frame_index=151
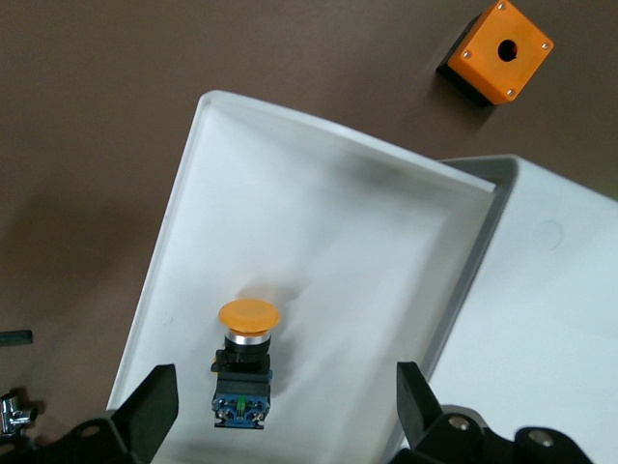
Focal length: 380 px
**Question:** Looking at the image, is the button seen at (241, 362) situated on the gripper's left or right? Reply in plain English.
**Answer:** Pretty sure it's left.

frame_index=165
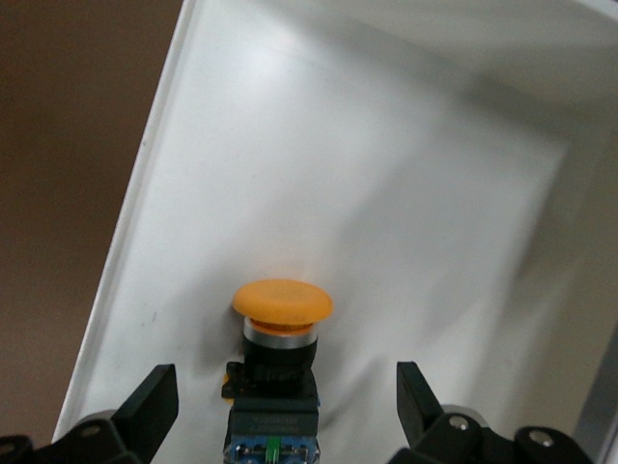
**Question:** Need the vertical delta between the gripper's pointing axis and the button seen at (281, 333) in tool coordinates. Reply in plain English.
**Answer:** Approximately 2.7 cm up.

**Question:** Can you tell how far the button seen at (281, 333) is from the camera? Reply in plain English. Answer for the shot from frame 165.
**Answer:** Estimated at 13.4 cm.

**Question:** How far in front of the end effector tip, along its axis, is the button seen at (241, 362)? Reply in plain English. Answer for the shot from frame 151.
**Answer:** That'd be 6.2 cm.

